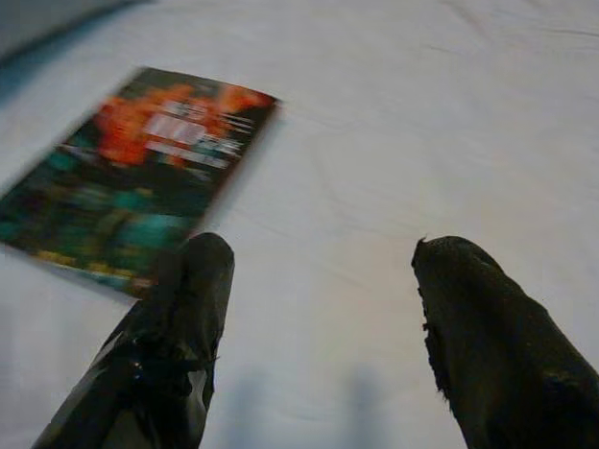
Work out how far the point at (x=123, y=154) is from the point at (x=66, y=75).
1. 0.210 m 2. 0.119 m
2. 0.119 m
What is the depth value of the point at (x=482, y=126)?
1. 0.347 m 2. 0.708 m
1. 0.347 m
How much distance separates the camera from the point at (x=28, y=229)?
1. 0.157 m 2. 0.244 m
2. 0.244 m
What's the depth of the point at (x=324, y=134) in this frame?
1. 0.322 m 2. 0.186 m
1. 0.322 m
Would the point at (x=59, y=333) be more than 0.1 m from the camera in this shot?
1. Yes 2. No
1. Yes
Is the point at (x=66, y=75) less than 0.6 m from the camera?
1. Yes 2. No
1. Yes
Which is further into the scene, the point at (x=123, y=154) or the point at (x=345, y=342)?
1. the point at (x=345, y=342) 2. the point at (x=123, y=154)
2. the point at (x=123, y=154)
